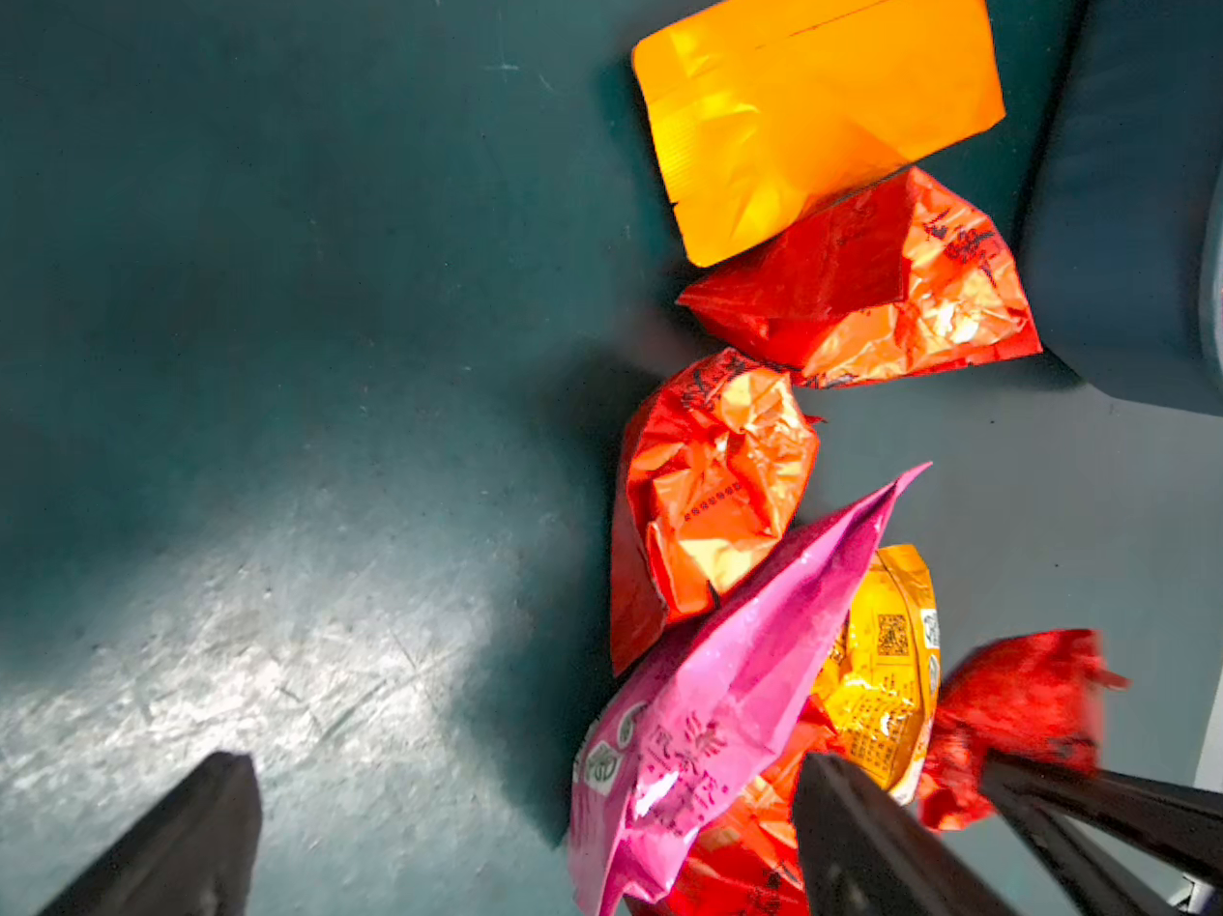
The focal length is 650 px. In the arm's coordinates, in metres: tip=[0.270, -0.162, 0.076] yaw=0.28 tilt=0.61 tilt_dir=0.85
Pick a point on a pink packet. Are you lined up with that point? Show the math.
Pink packet: at (696, 726)
Spot straight below the gripper: (386, 619)
Offset right in the picture ≈ 0.059 m
Offset up in the picture ≈ -0.022 m
Picture right, in the arm's axes = (cos(yaw), sin(yaw)) = (cos(0.28), sin(0.28)) = (0.961, 0.276)
Picture up, in the arm's axes = (-sin(yaw), cos(yaw)) = (-0.276, 0.961)
Move = offset right · picture right + offset up · picture up = 0.059 · (0.961, 0.276) + (-0.022) · (-0.276, 0.961) = (0.063, -0.005) m
Target = tip + move = (0.270, -0.162) + (0.063, -0.005) = (0.333, -0.167) m
Length of the move = √(0.063² + (-0.005)²) = 0.063 m
Lined up (within 0.02 m)? 0.063 ≥ 0.02, so no
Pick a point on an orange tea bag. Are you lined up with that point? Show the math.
Orange tea bag: at (825, 77)
Spot straight below the gripper: (386, 619)
Offset right in the picture ≈ 0.114 m
Offset up in the picture ≈ 0.124 m
Picture right, in the arm's axes = (cos(yaw), sin(yaw)) = (cos(0.28), sin(0.28)) = (0.961, 0.276)
Picture up, in the arm's axes = (-sin(yaw), cos(yaw)) = (-0.276, 0.961)
Move = offset right · picture right + offset up · picture up = 0.114 · (0.961, 0.276) + 0.124 · (-0.276, 0.961) = (0.075, 0.151) m
Target = tip + move = (0.270, -0.162) + (0.075, 0.151) = (0.345, -0.011) m
Length of the move = √(0.075² + 0.151²) = 0.169 m
Lined up (within 0.02 m)? 0.169 ≥ 0.02, so no
